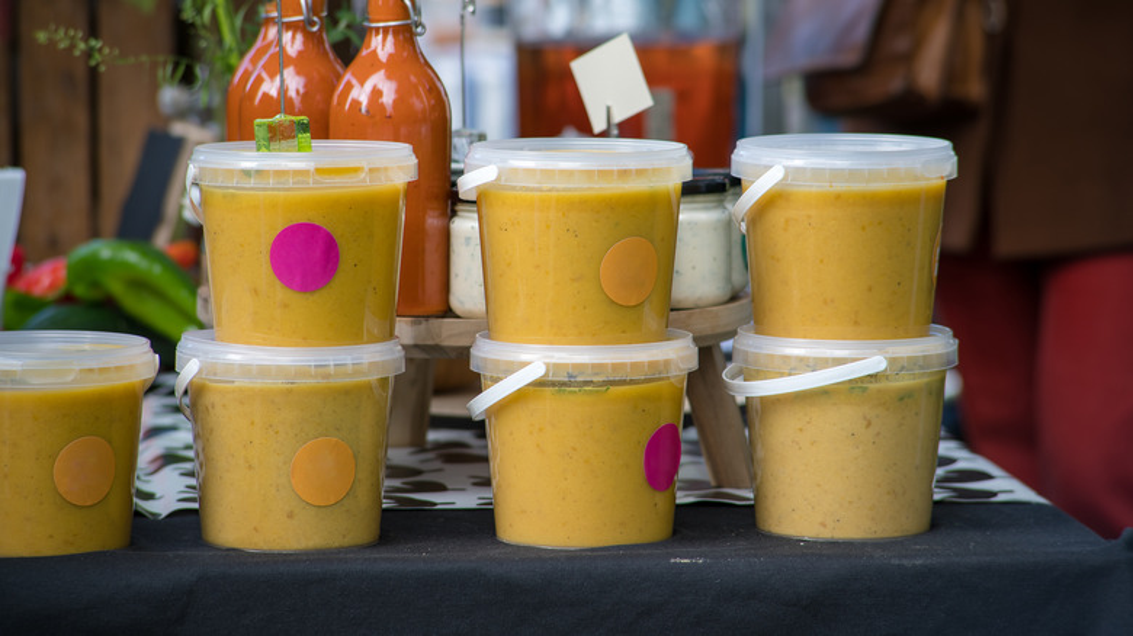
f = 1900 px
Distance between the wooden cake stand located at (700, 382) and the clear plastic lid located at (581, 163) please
10.6in
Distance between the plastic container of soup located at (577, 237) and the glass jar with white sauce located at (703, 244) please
6.2in
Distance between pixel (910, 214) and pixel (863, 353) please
3.5in
